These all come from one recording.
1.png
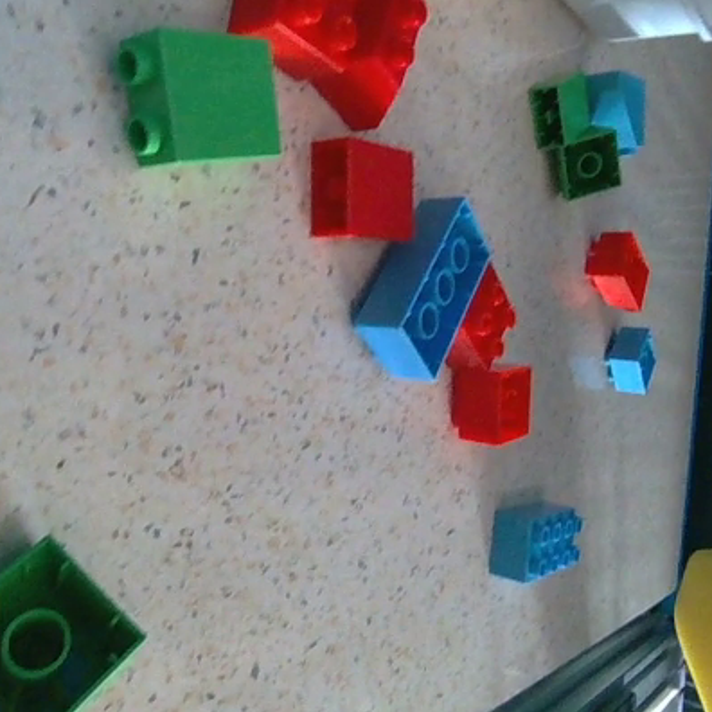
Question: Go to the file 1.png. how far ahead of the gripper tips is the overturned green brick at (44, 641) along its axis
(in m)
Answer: The overturned green brick at (44, 641) lies ahead of the gripper tips, along the gripper axis, by 0.031 m.

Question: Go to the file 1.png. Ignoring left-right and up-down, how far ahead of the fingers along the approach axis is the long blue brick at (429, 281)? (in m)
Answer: The axial distance from the jaws to the long blue brick at (429, 281) is 0.164 m.

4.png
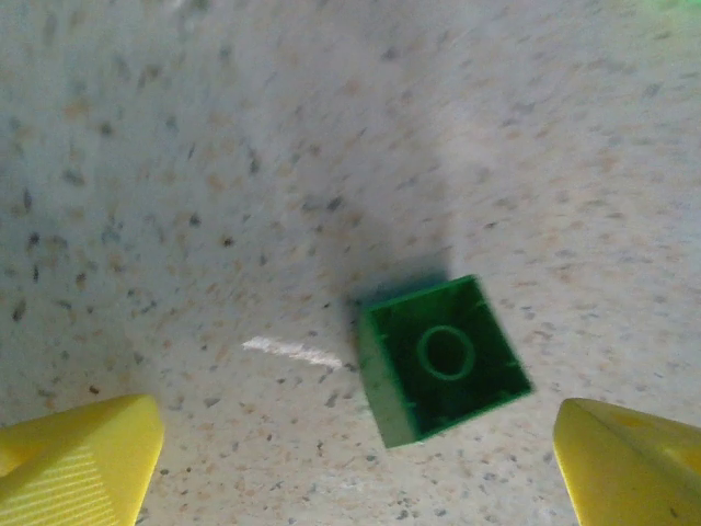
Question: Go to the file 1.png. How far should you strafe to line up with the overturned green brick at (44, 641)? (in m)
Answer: The left/right displacement of the overturned green brick at (44, 641) relative to the tool tip is 0.060 m left.

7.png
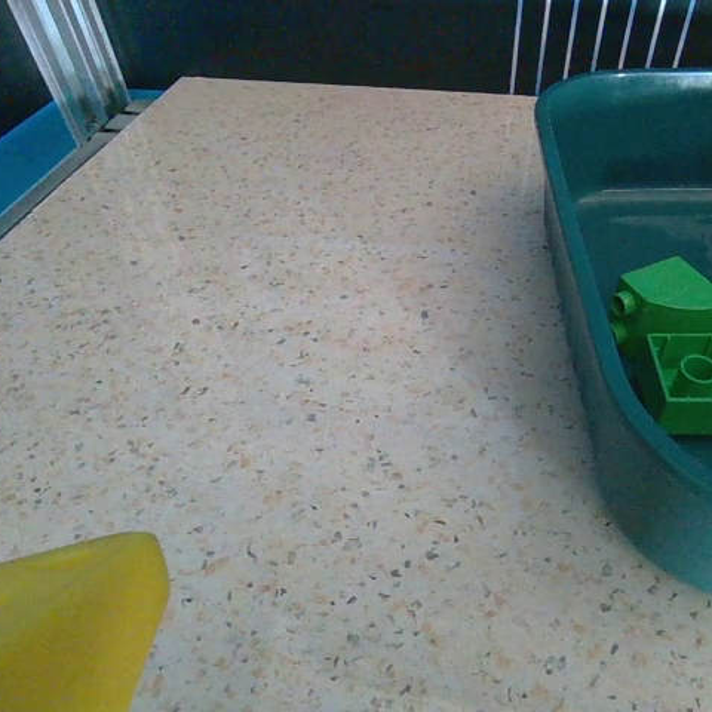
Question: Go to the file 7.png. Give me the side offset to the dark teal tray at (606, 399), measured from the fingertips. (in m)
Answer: The off-center distance of the dark teal tray at (606, 399) from the gripper centerline is 0.040 m right.

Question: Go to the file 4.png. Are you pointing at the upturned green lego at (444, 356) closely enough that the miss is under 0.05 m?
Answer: yes

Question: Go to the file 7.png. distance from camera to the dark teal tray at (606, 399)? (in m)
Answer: Relative to the camera, the dark teal tray at (606, 399) sits at a depth of 0.147 m.

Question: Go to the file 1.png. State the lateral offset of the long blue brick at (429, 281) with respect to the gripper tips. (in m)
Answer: The side offset from the fingertips to the long blue brick at (429, 281) works out to 0.034 m right.

